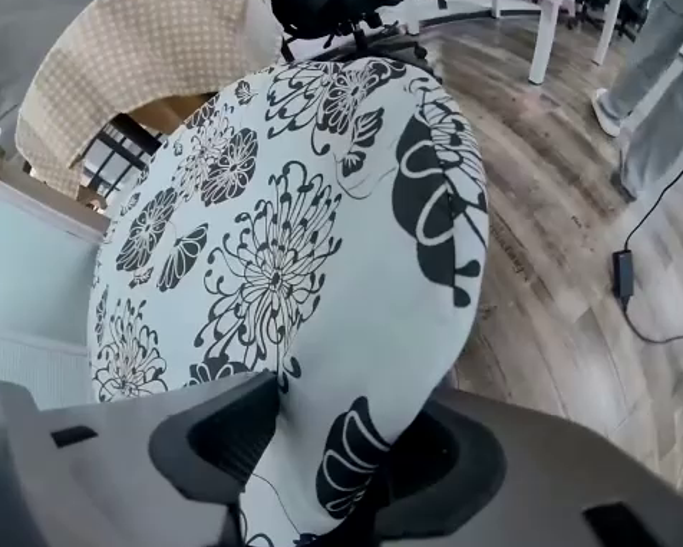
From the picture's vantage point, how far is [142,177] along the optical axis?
0.211 m

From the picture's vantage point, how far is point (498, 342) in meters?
0.446

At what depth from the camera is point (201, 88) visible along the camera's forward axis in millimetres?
325

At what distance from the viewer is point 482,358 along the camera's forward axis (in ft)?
1.467

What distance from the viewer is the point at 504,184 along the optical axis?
0.544 meters

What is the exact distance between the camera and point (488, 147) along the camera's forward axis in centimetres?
59.2

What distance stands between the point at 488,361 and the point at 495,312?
0.116 metres

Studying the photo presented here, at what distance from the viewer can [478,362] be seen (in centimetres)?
44.7

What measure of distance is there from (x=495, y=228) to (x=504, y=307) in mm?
209

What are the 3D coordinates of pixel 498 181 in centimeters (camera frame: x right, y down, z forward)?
(47.1, -27.1, 55.1)

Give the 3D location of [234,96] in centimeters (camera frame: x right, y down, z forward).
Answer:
(-10.8, -18.5, 17.4)

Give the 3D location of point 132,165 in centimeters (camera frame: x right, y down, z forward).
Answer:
(-160.0, -84.5, 115.7)

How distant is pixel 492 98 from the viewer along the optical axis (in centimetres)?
65.1

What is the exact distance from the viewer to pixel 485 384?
1.402ft
